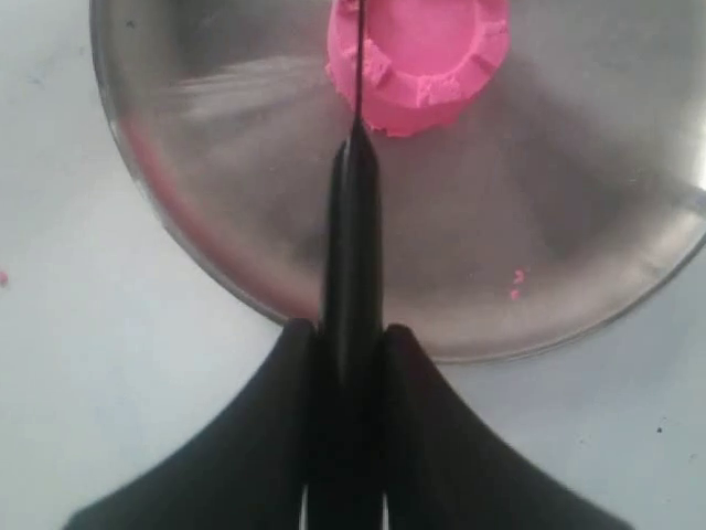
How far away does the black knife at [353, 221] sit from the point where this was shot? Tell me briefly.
Around 11.9 centimetres.
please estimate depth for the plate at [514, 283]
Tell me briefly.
Depth: 21.5 centimetres.
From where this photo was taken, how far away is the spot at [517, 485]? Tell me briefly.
6.6 centimetres.
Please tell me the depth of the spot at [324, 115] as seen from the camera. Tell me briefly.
About 21.4 centimetres from the camera.
